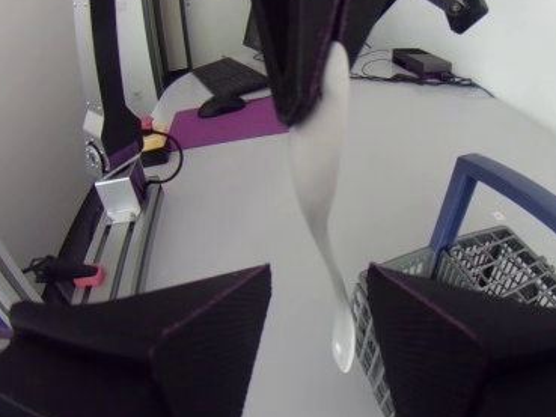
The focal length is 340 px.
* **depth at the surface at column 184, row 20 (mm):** 3840
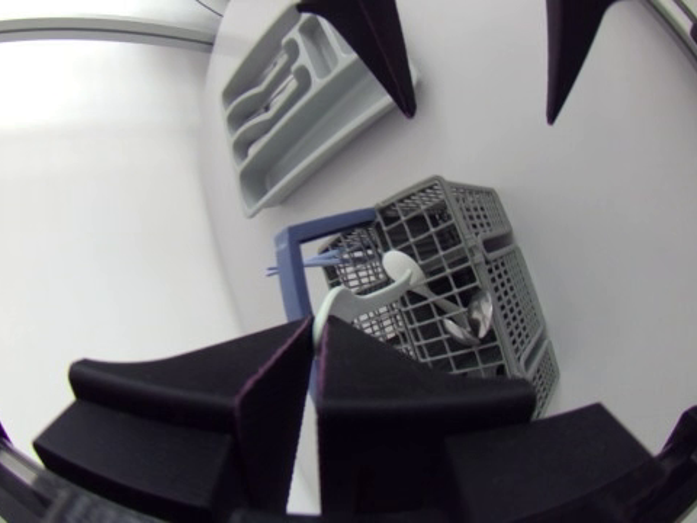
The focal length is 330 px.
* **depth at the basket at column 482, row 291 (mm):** 199
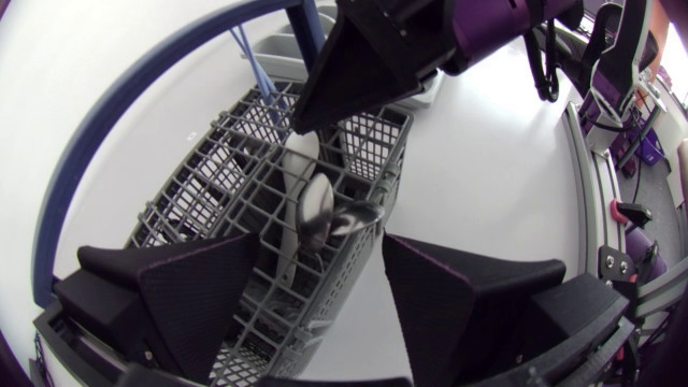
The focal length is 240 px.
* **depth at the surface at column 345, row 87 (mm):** 114
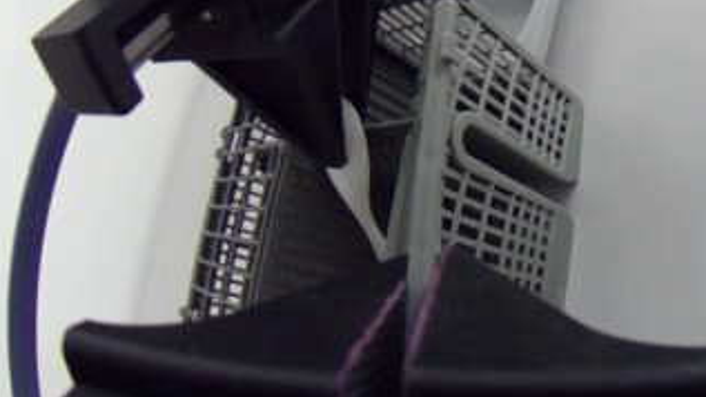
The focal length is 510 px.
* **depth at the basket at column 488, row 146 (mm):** 183
